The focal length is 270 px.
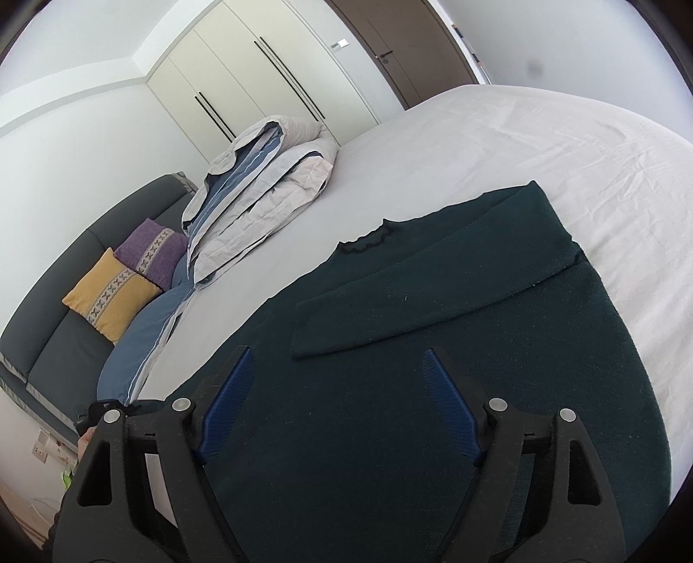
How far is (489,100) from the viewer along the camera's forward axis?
0.647m

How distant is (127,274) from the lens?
1065 mm

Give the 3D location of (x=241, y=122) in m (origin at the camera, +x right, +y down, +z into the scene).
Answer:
(-0.893, -1.460, 2.009)

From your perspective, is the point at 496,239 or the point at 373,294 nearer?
the point at 496,239

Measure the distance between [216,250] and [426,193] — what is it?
0.757 m

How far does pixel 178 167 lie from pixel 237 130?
63.7cm

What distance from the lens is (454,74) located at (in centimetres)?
192.6

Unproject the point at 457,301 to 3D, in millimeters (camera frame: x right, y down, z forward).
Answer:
(118, 18, 253)

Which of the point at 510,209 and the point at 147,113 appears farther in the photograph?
the point at 147,113

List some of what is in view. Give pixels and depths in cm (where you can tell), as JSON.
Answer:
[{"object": "blue pillow", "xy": [143, 342], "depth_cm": 83.8}, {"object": "yellow cushion", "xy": [108, 299], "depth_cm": 92.9}, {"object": "dark grey headboard", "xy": [56, 338]}, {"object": "purple cushion", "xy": [152, 251], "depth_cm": 119.2}, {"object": "folded duvet", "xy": [269, 182], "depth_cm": 82.3}, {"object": "dark green sweater", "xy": [390, 397], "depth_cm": 22.1}]

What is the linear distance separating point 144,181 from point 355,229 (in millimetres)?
2006

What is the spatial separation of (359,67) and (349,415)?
2.670 metres

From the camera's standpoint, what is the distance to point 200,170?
2.203 metres

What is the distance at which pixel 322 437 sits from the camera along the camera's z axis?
0.224m

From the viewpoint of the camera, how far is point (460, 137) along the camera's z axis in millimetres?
553

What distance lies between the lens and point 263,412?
289mm

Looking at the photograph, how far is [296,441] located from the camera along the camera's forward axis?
235mm

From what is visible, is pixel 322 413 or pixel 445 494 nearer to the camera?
pixel 445 494
